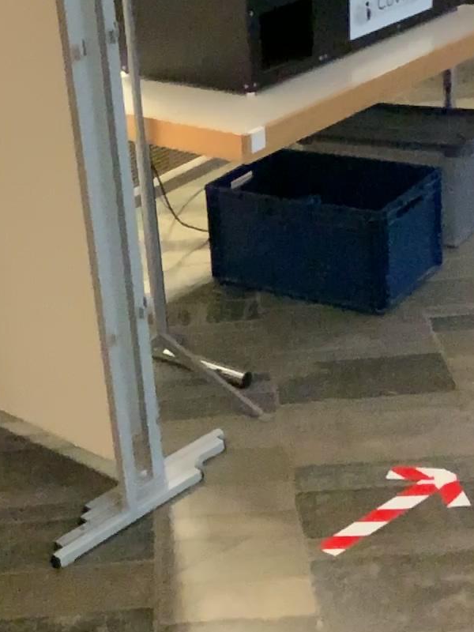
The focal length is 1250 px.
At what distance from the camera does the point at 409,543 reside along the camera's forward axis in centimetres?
262

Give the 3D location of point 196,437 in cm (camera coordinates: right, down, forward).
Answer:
(-10, 29, 300)

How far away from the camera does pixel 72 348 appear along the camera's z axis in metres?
2.65

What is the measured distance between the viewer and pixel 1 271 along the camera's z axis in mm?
2741

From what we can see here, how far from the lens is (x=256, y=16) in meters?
3.07

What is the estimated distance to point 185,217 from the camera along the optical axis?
3.80 m

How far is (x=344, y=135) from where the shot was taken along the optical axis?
4.03 meters

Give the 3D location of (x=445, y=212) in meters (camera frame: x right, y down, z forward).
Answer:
(0.65, -0.33, 3.99)

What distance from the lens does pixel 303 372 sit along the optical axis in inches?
131

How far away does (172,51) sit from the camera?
314 cm

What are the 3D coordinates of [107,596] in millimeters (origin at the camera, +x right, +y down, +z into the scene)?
(-259, 562, 2525)

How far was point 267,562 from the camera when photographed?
8.55 ft
